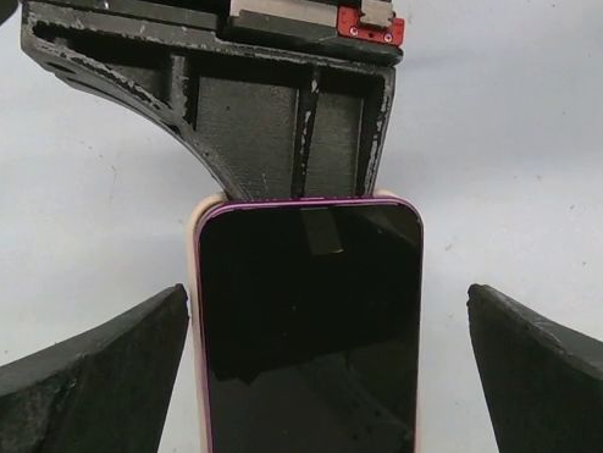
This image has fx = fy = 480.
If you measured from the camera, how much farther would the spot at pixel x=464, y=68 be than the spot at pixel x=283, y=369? 6.0 inches
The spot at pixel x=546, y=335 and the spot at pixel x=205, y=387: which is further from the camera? the spot at pixel x=205, y=387
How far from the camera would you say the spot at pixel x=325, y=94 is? 6.0 inches
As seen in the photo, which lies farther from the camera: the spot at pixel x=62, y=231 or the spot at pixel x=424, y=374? the spot at pixel x=62, y=231
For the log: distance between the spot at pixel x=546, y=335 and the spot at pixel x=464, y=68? 9.6 inches
